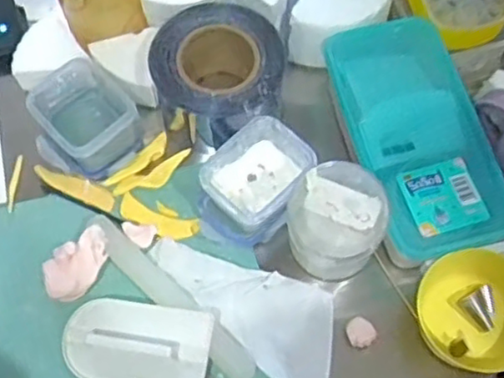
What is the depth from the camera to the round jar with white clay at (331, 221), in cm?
62.9
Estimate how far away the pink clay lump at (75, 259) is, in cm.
65.2
